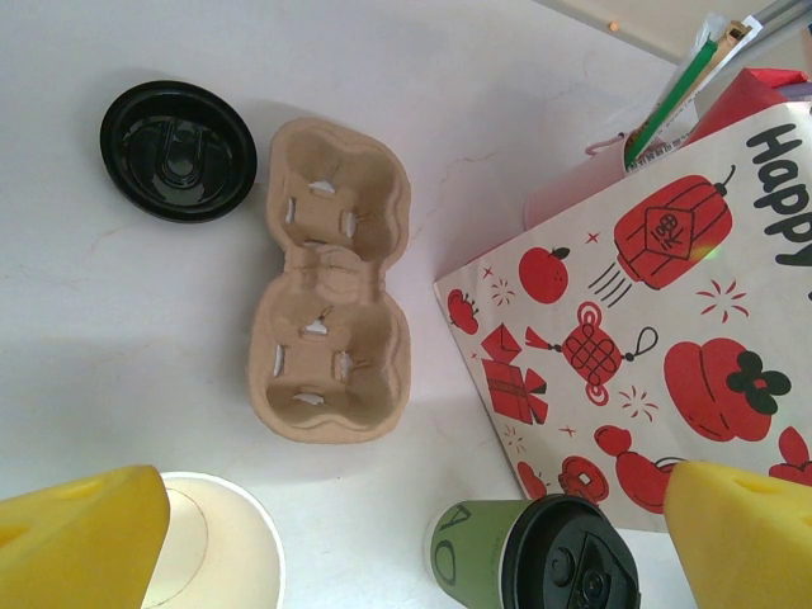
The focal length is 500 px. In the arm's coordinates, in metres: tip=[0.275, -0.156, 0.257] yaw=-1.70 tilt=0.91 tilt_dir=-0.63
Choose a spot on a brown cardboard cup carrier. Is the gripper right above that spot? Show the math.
Brown cardboard cup carrier: at (327, 360)
Where the gripper would land: (199, 473)
Offset right in the picture ≈ 0.075 m
Offset up in the picture ≈ 0.074 m
Picture right, in the arm's axes = (cos(yaw), sin(yaw)) = (cos(-1.70), sin(-1.70)) = (-0.129, -0.992)
Picture up, in the arm's axes = (-sin(yaw), cos(yaw)) = (0.992, -0.129)
Move = offset right * picture right + offset up * picture up = 0.075 * (-0.129, -0.992) + 0.074 * (0.992, -0.129) = (0.064, -0.084) m
Goal = tip + move = (0.275, -0.156) + (0.064, -0.084) = (0.339, -0.240) m
Length of the move = sqrt(0.064^2 + (-0.084)^2) = 0.106 m
Lined up (within 0.02 m)? 0.106 >= 0.02, so no
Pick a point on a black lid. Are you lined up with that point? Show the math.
Black lid: at (179, 152)
Where the gripper would land: (199, 473)
Offset right in the picture ≈ -0.038 m
Offset up in the picture ≈ 0.199 m
Picture right, in the arm's axes = (cos(yaw), sin(yaw)) = (cos(-1.70), sin(-1.70)) = (-0.129, -0.992)
Picture up, in the arm's axes = (-sin(yaw), cos(yaw)) = (0.992, -0.129)
Move = offset right * picture right + offset up * picture up = -0.038 * (-0.129, -0.992) + 0.199 * (0.992, -0.129) = (0.202, 0.012) m
Goal = tip + move = (0.275, -0.156) + (0.202, 0.012) = (0.477, -0.144) m
Length of the move = sqrt(0.202^2 + 0.012^2) = 0.202 m
Lined up (within 0.02 m)? 0.202 >= 0.02, so no
